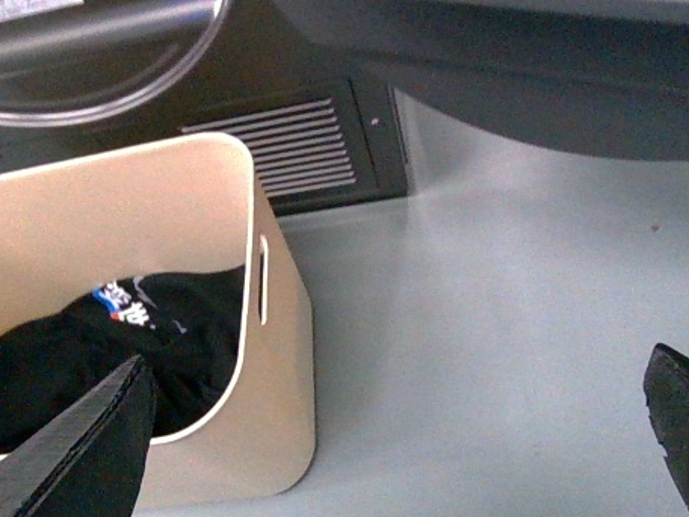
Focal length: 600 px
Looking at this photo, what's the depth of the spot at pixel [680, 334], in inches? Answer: 24
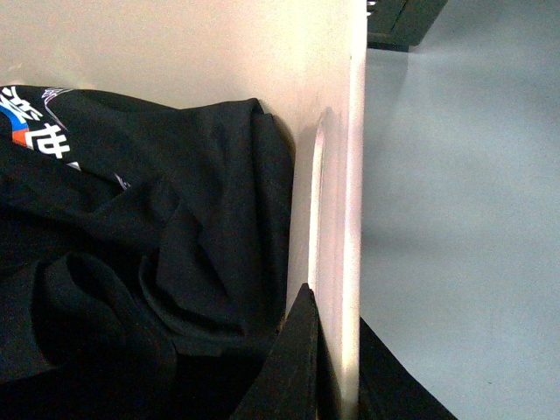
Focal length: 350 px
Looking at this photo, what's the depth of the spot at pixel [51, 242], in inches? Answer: 9
